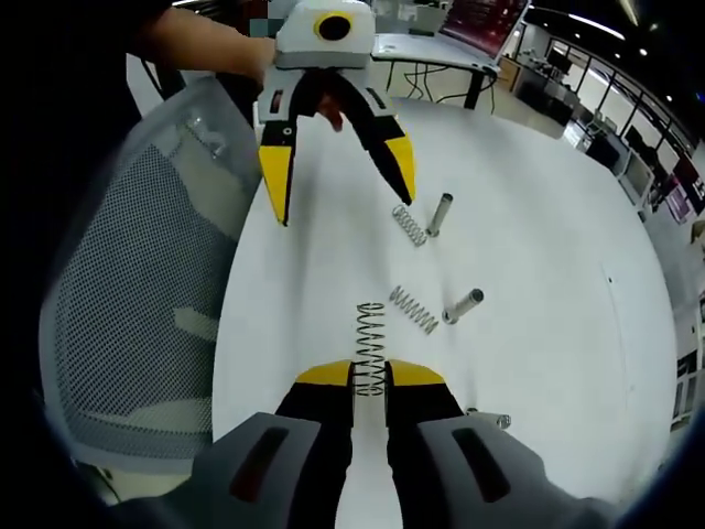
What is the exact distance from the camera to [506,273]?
0.766 feet

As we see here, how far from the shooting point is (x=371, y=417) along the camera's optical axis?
161 millimetres

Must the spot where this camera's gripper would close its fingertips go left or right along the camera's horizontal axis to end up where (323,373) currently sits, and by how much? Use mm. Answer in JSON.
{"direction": "left", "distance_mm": 21}

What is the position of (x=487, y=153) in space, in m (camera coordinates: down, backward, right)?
(-0.199, -0.361, 0.234)

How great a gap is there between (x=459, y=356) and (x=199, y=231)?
301 millimetres

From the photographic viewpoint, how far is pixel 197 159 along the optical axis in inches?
8.24

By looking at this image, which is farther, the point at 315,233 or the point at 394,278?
the point at 315,233

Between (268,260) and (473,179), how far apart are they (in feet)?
1.006

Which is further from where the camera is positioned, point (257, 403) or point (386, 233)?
point (386, 233)

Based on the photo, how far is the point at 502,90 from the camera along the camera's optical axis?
3101 mm

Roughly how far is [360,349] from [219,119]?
1.090 ft

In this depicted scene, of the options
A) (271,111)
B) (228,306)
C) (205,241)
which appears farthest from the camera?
(205,241)

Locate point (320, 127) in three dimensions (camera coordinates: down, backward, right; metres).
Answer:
(-0.240, -0.370, -0.077)

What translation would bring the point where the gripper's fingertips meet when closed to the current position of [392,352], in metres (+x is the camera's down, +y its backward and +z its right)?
(0.018, -0.065, 0.022)

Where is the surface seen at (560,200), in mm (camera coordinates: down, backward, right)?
(-115, -319, 380)

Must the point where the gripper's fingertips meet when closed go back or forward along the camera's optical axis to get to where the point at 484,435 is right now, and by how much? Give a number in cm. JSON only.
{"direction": "back", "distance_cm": 8.1}

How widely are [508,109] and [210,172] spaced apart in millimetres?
4093

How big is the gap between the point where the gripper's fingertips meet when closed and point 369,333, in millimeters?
68

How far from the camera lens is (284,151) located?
12.4cm

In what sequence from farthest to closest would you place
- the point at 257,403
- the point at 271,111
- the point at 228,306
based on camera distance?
1. the point at 228,306
2. the point at 257,403
3. the point at 271,111

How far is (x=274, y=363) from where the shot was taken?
0.589ft

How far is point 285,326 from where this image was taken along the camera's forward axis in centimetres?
19.7

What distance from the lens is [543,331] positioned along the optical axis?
19.8cm

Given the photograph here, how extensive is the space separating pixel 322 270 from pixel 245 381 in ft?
0.431

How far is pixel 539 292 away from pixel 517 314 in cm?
5.2

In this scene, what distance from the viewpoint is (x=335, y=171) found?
11.97 inches

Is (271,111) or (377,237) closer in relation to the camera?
(271,111)
